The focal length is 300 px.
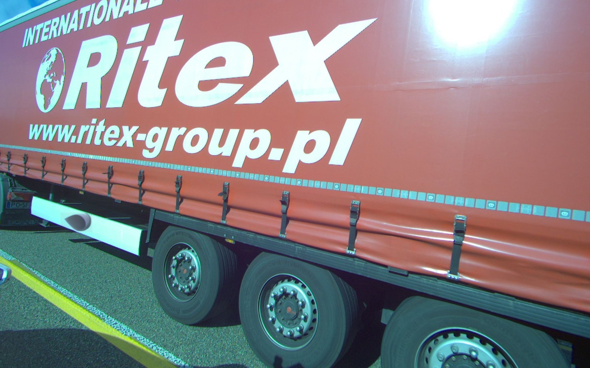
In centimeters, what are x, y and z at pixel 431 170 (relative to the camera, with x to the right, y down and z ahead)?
(102, -16, 230)

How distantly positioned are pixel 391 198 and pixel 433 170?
0.52m

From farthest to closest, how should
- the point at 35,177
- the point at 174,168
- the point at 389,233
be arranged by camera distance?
the point at 35,177
the point at 174,168
the point at 389,233

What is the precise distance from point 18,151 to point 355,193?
6.18m

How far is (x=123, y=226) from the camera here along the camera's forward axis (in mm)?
7992

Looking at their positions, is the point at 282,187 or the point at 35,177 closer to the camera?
the point at 282,187

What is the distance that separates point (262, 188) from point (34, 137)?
14.6 feet

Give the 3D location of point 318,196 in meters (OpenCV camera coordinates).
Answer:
(0.20, 0.04, 2.74)

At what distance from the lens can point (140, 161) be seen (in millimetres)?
3494

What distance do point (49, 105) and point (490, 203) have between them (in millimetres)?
5990

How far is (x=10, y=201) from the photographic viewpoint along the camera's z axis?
18.3ft

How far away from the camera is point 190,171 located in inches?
115

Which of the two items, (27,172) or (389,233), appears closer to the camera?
(389,233)

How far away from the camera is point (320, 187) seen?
2239mm

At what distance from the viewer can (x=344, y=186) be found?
217cm

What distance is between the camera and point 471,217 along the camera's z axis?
216 centimetres

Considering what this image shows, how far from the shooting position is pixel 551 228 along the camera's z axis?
194 cm

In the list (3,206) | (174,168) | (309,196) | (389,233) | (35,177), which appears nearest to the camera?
(389,233)

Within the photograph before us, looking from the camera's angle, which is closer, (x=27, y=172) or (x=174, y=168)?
(x=174, y=168)

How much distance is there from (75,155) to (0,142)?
108 inches

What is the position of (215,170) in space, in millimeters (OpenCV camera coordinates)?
(-729, -188, 2751)

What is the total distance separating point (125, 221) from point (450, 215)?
24.4 ft

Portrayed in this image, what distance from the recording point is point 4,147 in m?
5.85
